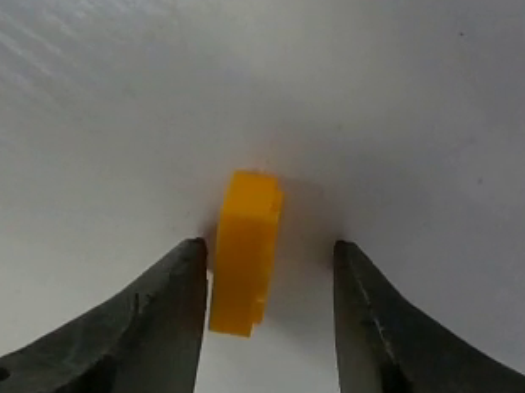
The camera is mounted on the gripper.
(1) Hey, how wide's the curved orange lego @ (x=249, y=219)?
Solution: Around 12 millimeters, I'd say.
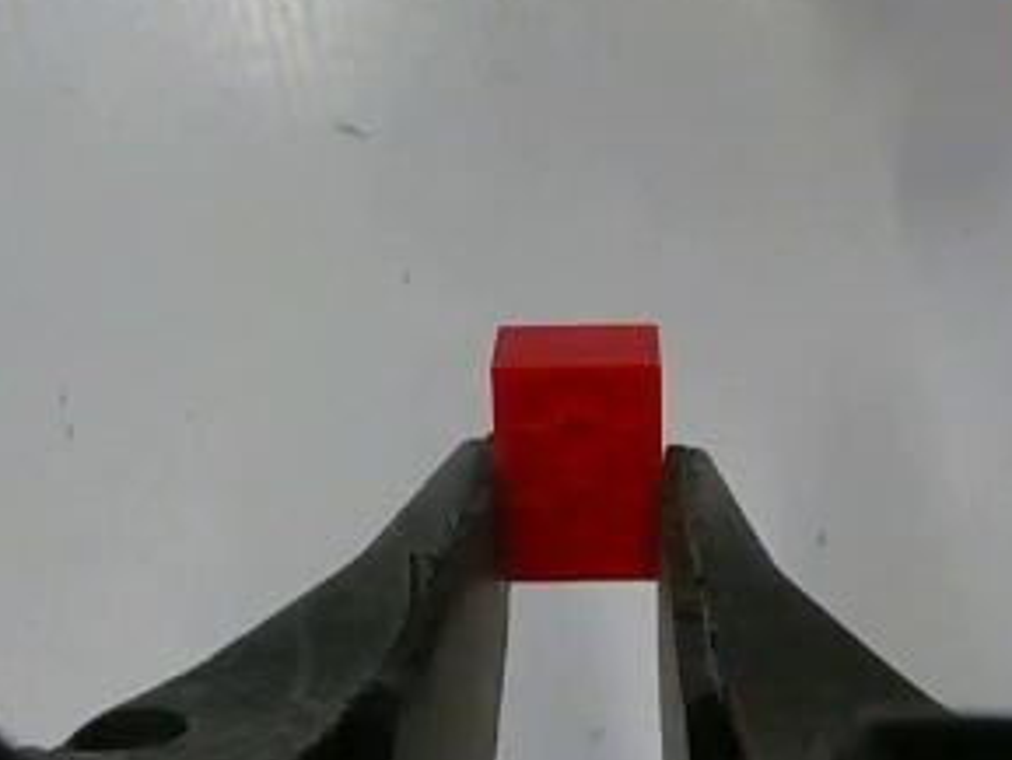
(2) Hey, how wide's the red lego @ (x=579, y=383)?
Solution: Around 16 millimeters, I'd say.
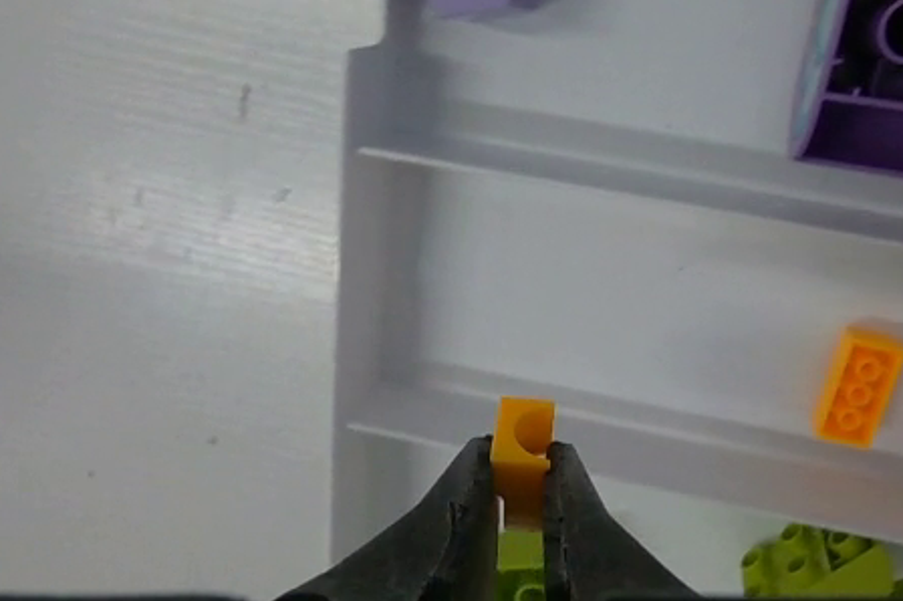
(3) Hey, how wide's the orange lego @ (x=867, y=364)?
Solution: Around 19 millimeters, I'd say.
